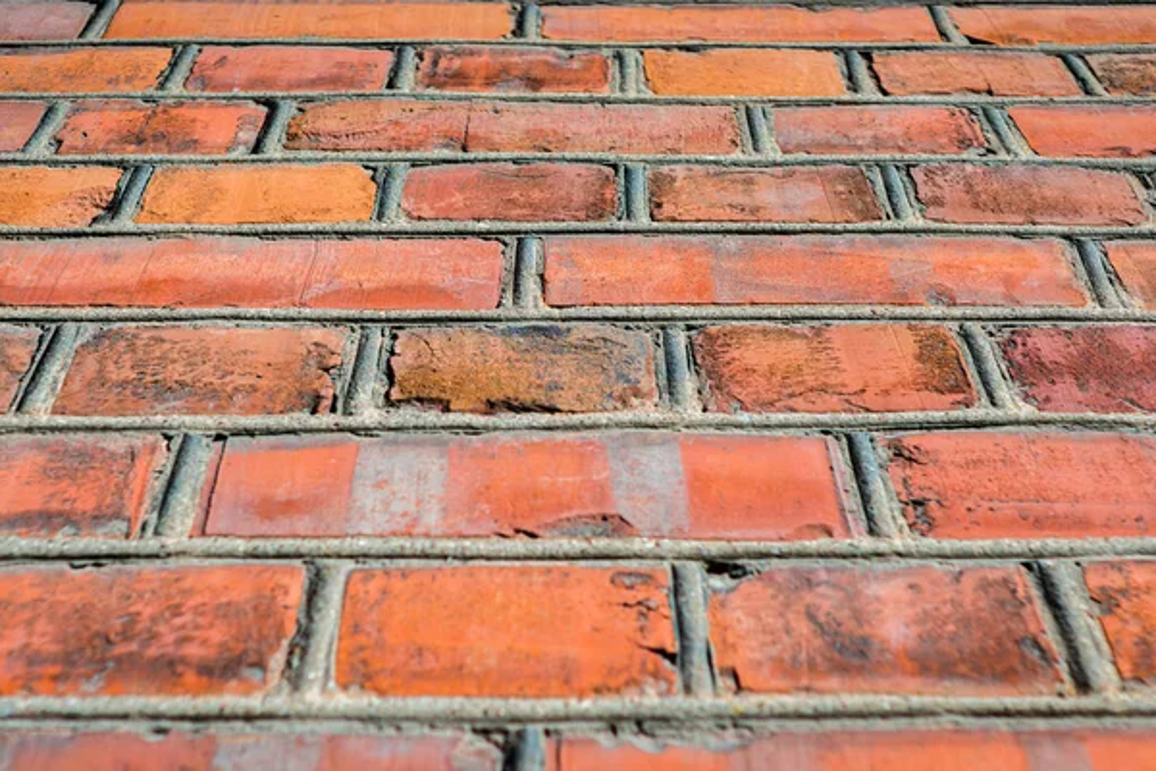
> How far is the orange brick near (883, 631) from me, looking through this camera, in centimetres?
58.6 centimetres
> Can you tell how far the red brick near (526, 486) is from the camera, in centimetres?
62.1 centimetres
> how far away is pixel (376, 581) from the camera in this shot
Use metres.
0.597 metres
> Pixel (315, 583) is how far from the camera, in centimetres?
59.6 centimetres
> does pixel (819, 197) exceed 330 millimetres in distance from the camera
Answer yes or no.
yes
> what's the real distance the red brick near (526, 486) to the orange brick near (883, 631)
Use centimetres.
14.3 centimetres
